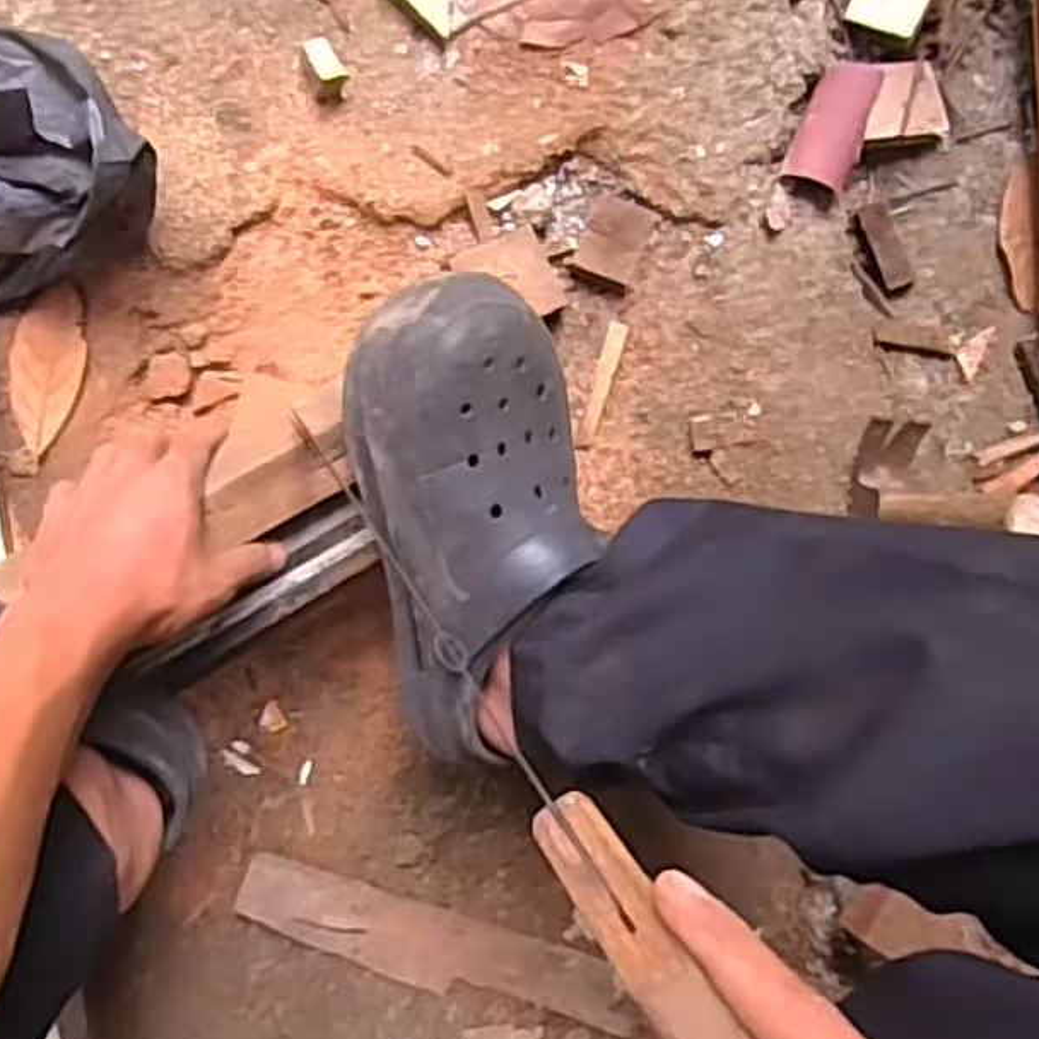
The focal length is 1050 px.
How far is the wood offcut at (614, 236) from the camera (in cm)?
70.5
